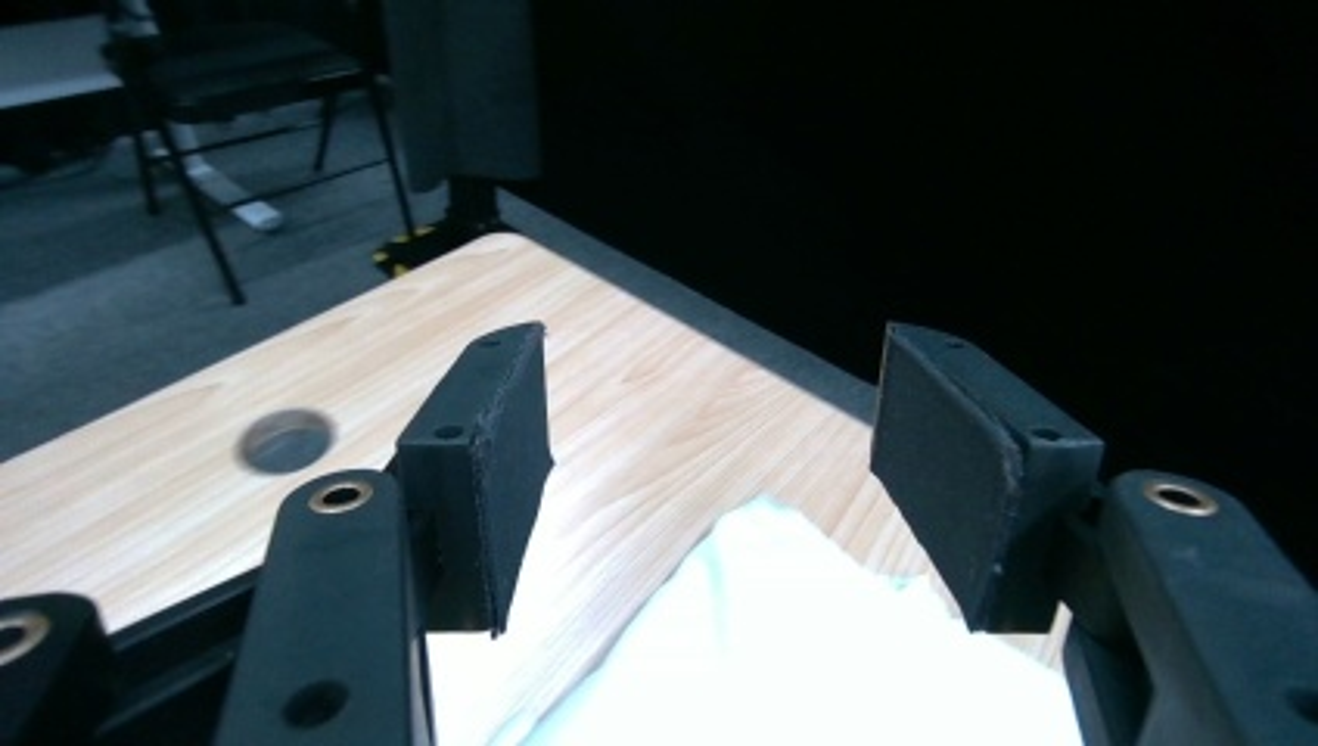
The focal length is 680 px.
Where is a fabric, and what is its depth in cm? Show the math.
Pixel: (458, 38)
Edges: (395, 97), (532, 86)
Span in pixels = sqrt((532 - 395)**2 + (97 - 86)**2) = 137 px
Physical span ~ 26.1 cm
Depth = focal length * physical span / span in pixels = 680 * 26.1 / 137 = 129.5 cm
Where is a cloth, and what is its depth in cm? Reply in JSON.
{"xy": [784, 648], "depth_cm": 32.2}
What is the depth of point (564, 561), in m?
0.34
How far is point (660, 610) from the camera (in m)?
0.31
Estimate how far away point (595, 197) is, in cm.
133.5
